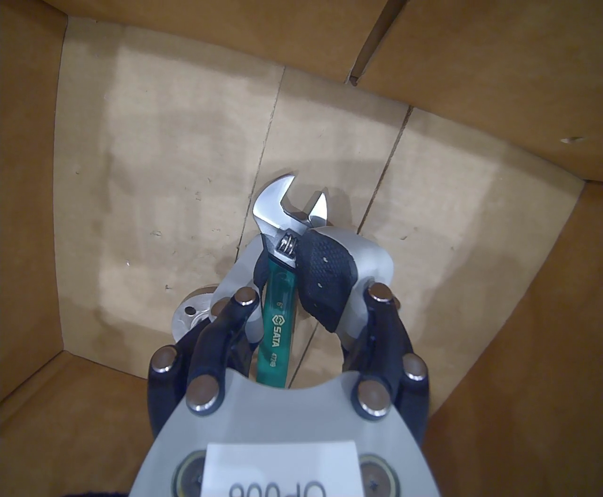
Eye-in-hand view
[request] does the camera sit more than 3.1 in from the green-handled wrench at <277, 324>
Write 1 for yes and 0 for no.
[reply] 1
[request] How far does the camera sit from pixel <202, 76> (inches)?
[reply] 4.1 in.
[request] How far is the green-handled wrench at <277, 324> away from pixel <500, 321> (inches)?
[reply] 5.6 in.
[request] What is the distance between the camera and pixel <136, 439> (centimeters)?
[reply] 13.0 cm.
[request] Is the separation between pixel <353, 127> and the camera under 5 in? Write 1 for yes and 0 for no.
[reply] 1
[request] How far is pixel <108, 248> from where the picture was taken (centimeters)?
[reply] 13.4 cm.
